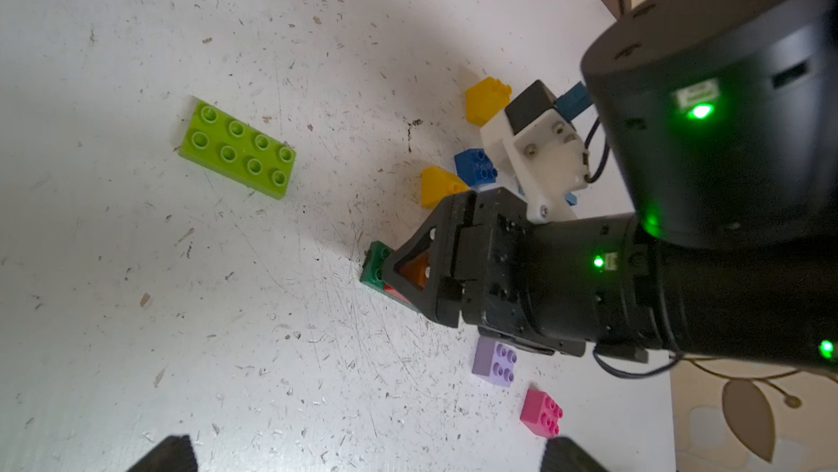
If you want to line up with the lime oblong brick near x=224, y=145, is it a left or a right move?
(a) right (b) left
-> b
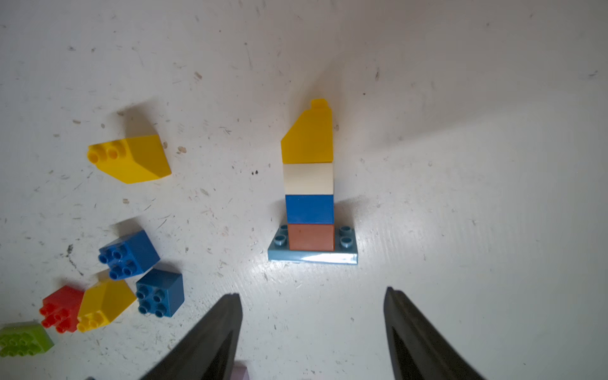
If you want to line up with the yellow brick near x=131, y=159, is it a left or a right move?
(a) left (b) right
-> a
